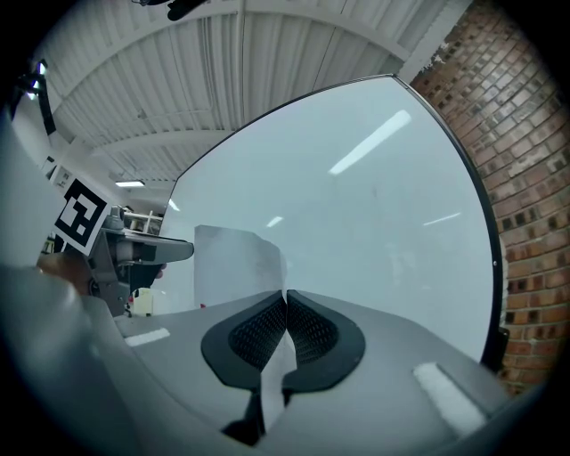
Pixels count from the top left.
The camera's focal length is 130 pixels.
### Which object, point (x=388, y=145) or point (x=222, y=109), has more distance to the camera?
(1) point (x=388, y=145)
(2) point (x=222, y=109)
2

### Need depth of point (x=405, y=264) from the camera.
(1) 126 mm
(2) 71 mm
1

### Relative to the camera, is point (x=352, y=202) nearer than point (x=371, y=279)?
(1) No
(2) Yes
1

### Distance between point (x=352, y=202) and point (x=371, y=279) please
(1) 104 mm
(2) 53 mm
(3) 204 mm
1

### Which one is farther, camera-wise: point (x=190, y=131) or point (x=361, y=302)?
(1) point (x=361, y=302)
(2) point (x=190, y=131)
2

### How much is the distance from point (x=361, y=302) to point (x=405, y=264)?
(1) 135 mm
(2) 72 mm
2

### Let me check the distance from point (x=222, y=109) to point (x=388, y=145).
(1) 4778 mm
(2) 1985 mm
(3) 3079 mm
2

